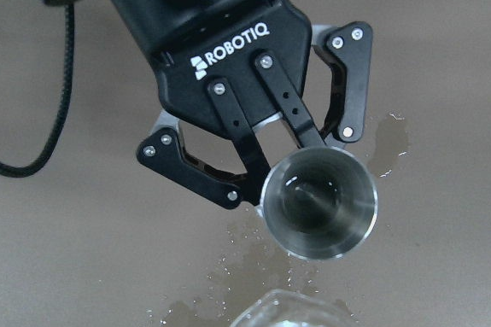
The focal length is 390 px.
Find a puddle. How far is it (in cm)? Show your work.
Position in the image: (390, 137)
Edge pixels: (382, 176), (399, 114)
Span in pixels = √((399 - 382)² + (176 - 114)²) = 64 px
True span ≈ 6.2 cm
Distance = focal length · true span / span in pixels = 390 · 6.2 / 64 = 37.8 cm
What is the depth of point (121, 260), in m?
0.372
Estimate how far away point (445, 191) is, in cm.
37.0
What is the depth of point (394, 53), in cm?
38.0
